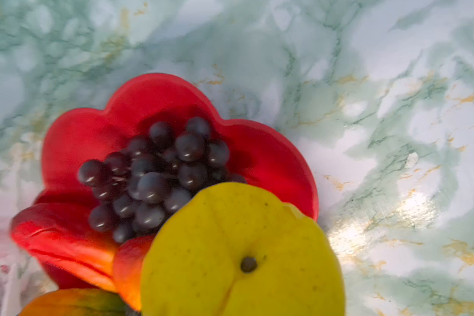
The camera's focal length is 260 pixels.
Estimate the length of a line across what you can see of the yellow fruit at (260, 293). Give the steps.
Physical size ~ 5.9 cm
Endpoints: (141, 293), (343, 293)
Apparent size = 343 - 141 = 202 px
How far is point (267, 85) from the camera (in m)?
0.199
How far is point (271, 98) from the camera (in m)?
0.200
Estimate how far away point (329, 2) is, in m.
0.178
